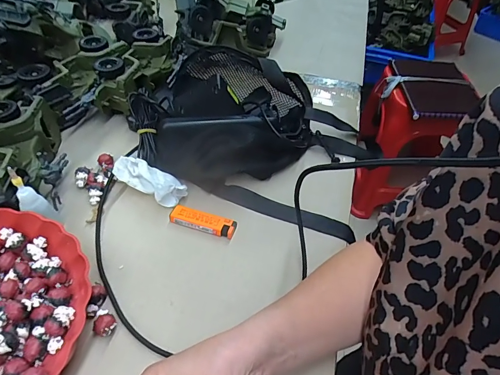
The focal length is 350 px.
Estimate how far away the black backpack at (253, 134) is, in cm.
49.5
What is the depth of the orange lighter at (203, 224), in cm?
43.4
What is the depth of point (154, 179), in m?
0.441
